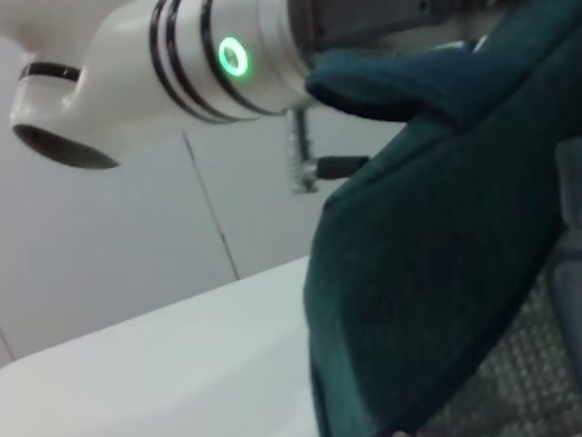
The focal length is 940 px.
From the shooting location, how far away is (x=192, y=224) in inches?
58.82

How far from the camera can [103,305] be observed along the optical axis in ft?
4.99

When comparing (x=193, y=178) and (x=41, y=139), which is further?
(x=193, y=178)

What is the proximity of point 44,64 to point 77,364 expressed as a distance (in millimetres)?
309

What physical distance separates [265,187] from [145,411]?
91.4cm

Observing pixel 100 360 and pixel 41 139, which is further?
pixel 100 360

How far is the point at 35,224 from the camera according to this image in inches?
58.05

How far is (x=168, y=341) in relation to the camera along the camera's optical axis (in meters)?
0.69

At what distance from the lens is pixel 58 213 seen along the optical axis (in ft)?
4.83

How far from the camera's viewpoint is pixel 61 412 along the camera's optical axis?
0.62 meters

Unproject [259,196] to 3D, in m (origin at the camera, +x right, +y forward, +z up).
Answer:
(-0.050, 1.489, 0.034)

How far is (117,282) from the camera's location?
151.2cm

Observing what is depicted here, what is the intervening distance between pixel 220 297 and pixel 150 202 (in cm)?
75.0

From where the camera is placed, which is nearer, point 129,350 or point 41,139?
point 41,139

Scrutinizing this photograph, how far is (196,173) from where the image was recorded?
1.47m

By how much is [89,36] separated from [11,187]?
106.3 centimetres

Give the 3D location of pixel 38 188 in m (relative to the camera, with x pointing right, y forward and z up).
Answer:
(-0.374, 1.456, 0.043)
